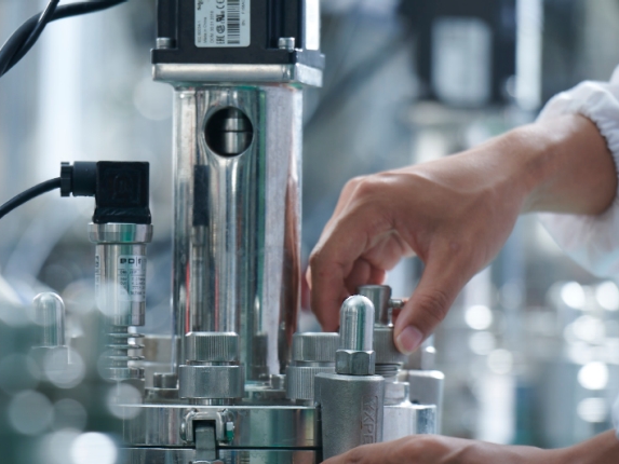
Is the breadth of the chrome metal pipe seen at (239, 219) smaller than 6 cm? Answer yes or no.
no

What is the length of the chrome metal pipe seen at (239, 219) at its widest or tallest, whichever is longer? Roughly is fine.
about 7 in

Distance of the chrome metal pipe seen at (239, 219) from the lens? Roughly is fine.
about 38 in

